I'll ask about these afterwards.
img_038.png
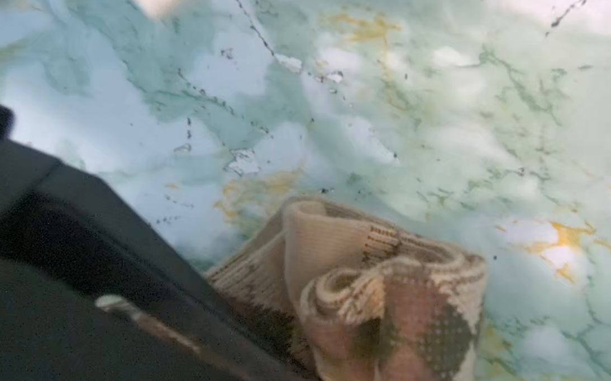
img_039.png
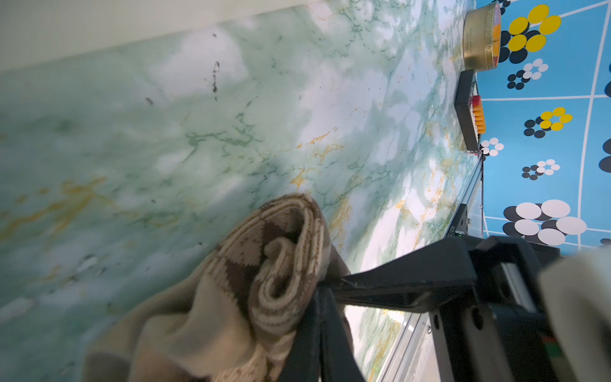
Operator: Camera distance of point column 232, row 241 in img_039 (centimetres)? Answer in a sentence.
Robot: Point column 232, row 241 in img_039 sits 9.0 cm from the camera.
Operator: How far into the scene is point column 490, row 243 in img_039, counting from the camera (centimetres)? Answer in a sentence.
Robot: Along the camera's viewing axis, point column 490, row 243 in img_039 is 10.0 cm out.
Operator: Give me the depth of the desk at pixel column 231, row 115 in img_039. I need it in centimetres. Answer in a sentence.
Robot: The camera is separated from the desk at pixel column 231, row 115 in img_039 by 9.6 cm.
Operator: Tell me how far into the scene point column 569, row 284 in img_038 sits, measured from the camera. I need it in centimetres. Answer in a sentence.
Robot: The camera is separated from point column 569, row 284 in img_038 by 9.2 cm.
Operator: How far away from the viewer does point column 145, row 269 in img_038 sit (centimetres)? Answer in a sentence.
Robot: Measured from the camera, point column 145, row 269 in img_038 is 8.8 cm away.
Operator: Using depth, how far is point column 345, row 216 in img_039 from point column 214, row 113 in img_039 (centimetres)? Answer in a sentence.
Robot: The distance separating point column 345, row 216 in img_039 and point column 214, row 113 in img_039 is roughly 10.9 cm.
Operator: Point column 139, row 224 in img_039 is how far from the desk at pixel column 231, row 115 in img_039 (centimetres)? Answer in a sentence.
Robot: The estimated distance from point column 139, row 224 in img_039 to the desk at pixel column 231, row 115 in img_039 is 5.2 cm.
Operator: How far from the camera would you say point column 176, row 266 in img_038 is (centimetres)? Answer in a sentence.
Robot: The image puts point column 176, row 266 in img_038 at a depth of 9.5 cm.
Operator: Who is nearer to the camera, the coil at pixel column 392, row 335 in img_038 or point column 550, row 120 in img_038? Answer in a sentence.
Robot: Of the two, the coil at pixel column 392, row 335 in img_038 and point column 550, row 120 in img_038, the one nearest the camera is the coil at pixel column 392, row 335 in img_038.
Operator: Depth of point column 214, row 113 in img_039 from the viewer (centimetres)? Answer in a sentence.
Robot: The distance from the camera to point column 214, row 113 in img_039 comes out to 9.1 cm.
